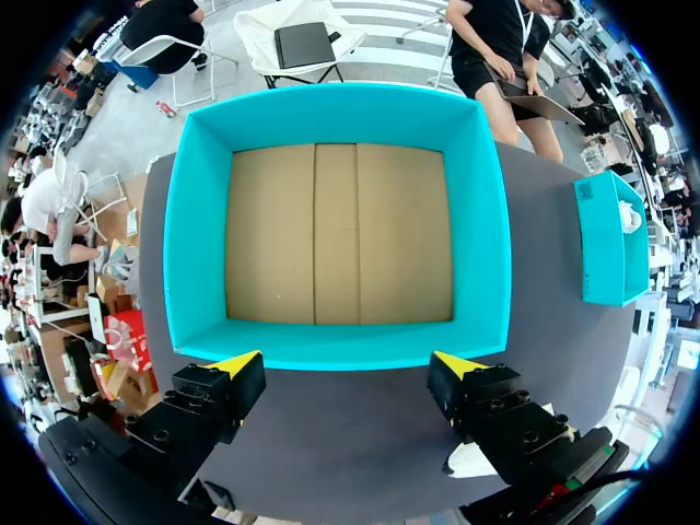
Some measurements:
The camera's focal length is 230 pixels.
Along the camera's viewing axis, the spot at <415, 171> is 33.2 cm out.
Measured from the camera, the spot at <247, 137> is 28.7 cm away.
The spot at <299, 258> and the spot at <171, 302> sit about 18.8 cm from each other.
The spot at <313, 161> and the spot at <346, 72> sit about 137.5 cm from each other.
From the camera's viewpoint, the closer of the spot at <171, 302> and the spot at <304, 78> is the spot at <171, 302>.
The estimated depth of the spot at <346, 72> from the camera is 112.4 cm.
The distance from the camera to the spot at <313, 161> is 32.8 cm.
